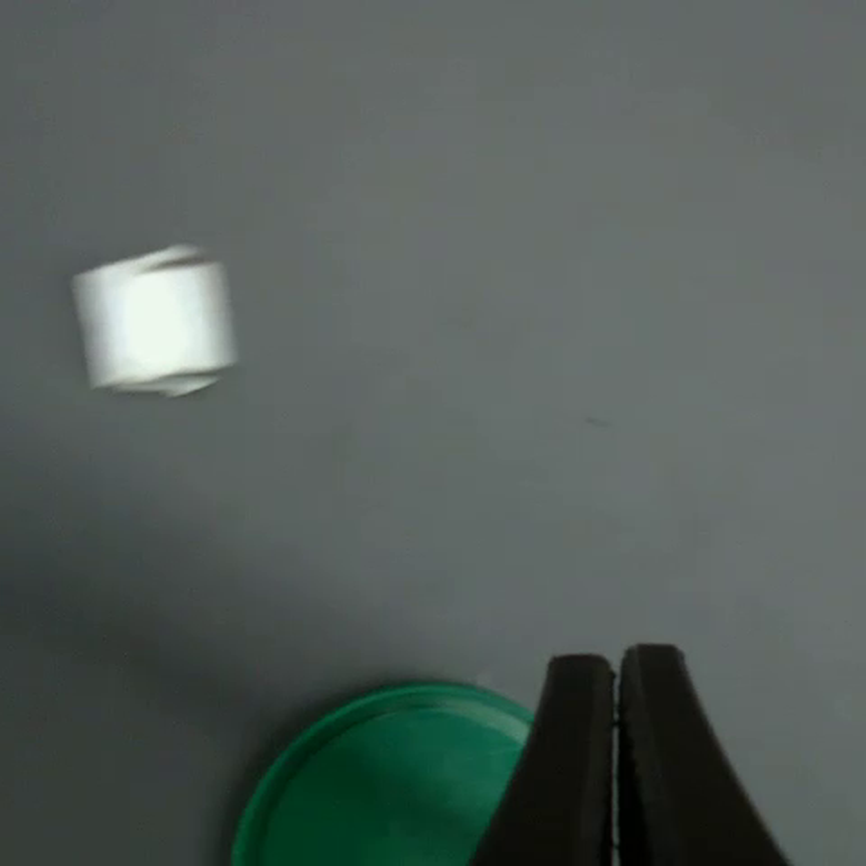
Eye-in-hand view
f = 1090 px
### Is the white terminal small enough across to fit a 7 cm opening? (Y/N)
Y

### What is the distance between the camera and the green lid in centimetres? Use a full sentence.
The green lid is at a depth of 25.5 cm.

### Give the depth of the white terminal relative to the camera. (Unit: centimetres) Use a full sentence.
The distance between the lens and the white terminal is 23.7 cm.

